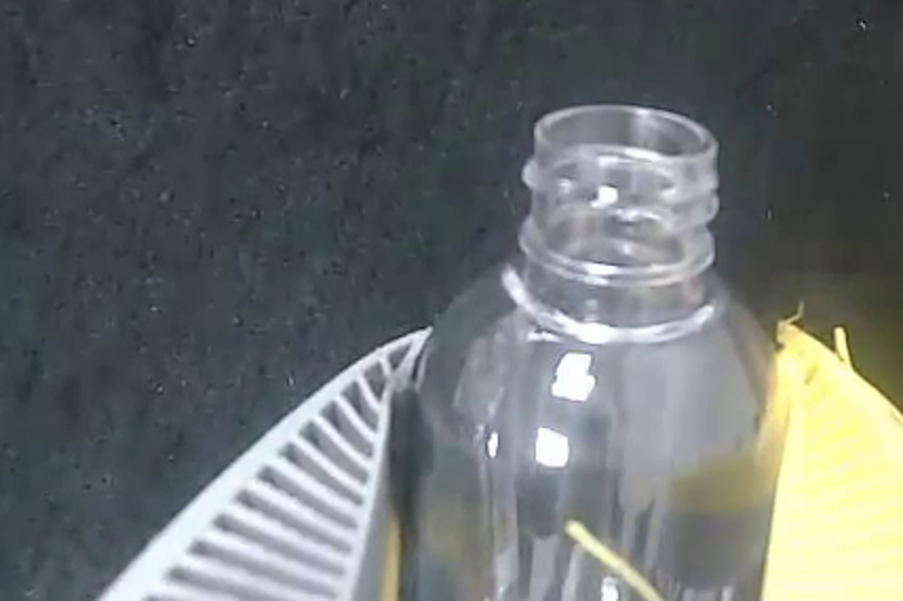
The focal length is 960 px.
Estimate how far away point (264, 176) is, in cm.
19.6
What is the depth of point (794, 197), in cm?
19.9
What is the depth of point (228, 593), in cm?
8.6
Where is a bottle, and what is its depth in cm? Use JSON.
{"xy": [593, 378], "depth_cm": 10.3}
